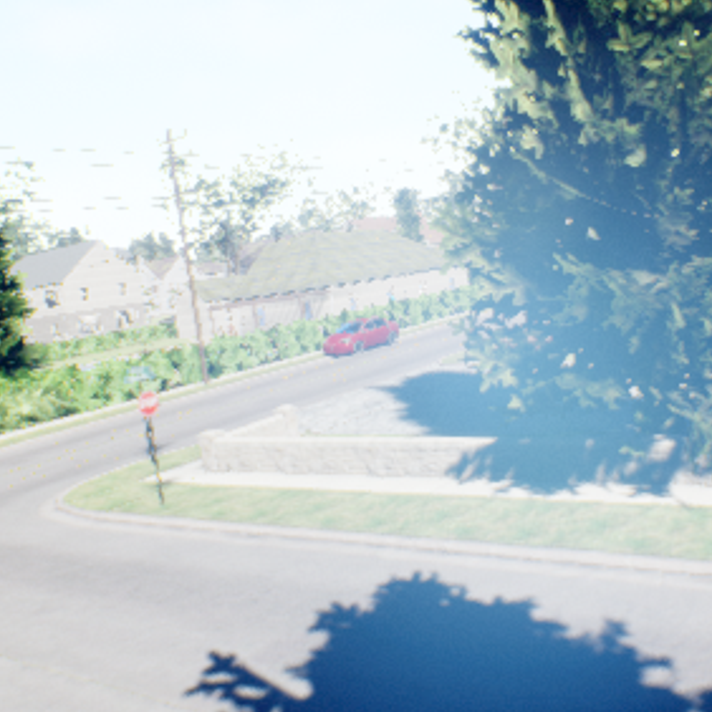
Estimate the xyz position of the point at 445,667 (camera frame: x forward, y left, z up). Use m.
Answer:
(8.66, -0.96, -3.16)

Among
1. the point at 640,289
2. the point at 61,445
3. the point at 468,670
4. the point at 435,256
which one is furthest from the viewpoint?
the point at 435,256

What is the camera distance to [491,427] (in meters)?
19.4

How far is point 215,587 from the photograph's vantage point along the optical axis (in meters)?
12.2

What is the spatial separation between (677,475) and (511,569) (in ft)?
11.7

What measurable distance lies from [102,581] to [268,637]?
4262 millimetres

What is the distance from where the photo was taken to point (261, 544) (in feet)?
45.4

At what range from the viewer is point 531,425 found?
18974 millimetres

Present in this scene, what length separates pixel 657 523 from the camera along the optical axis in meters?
11.2

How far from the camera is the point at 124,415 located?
32355mm

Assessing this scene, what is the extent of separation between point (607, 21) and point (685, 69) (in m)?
2.12

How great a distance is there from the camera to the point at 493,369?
13.9m

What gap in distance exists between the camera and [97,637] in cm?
1116

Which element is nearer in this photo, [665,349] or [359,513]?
[665,349]

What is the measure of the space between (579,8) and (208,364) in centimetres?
3027

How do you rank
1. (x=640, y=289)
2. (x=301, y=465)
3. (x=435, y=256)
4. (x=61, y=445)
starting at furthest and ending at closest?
1. (x=435, y=256)
2. (x=61, y=445)
3. (x=301, y=465)
4. (x=640, y=289)

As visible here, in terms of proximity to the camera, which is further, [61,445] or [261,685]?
[61,445]

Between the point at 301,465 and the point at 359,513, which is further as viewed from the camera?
the point at 301,465

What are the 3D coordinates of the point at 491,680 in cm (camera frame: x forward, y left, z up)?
(826, -136, -314)

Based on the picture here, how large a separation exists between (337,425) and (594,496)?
433 inches

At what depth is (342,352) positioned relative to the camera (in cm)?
4126

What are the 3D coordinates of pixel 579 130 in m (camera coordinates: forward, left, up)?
(12.58, -3.65, 3.70)

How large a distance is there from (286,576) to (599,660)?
5150mm
